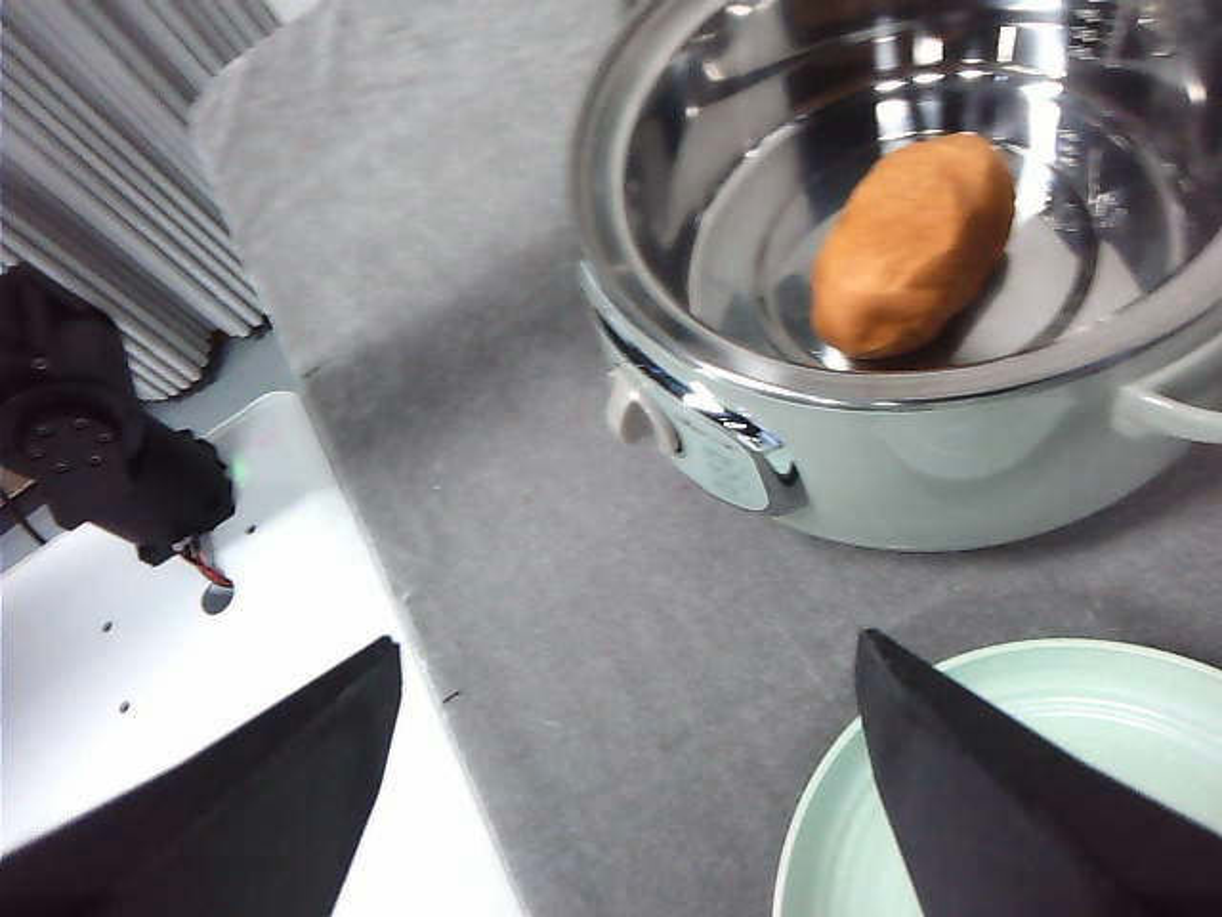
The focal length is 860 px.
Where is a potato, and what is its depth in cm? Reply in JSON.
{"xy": [913, 247], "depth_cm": 29.8}
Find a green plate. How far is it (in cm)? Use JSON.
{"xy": [1131, 707], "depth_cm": 29.5}
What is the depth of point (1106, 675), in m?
0.296
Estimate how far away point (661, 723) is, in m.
0.356
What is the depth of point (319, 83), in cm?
63.4
